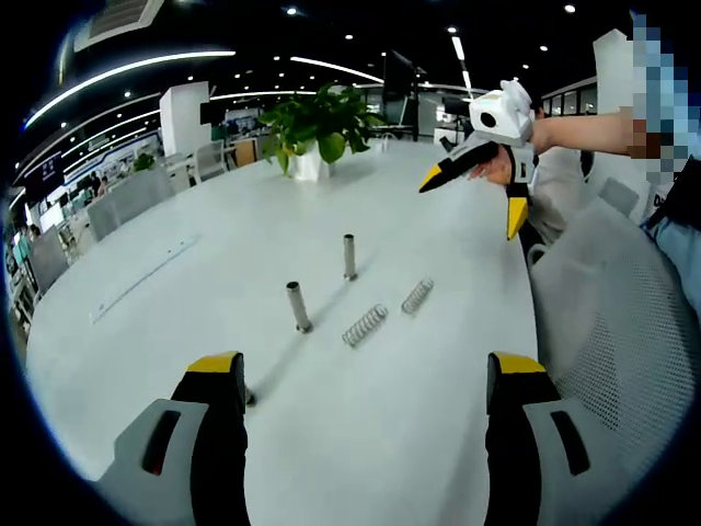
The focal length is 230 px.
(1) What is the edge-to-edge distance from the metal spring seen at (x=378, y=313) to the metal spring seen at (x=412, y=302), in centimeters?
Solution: 1.6
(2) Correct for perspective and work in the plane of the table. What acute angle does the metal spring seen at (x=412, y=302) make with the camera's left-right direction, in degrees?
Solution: 48
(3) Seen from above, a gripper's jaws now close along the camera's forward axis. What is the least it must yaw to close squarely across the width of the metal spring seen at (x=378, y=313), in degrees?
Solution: 47
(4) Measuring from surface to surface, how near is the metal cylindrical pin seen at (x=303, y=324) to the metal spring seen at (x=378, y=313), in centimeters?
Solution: 3.2
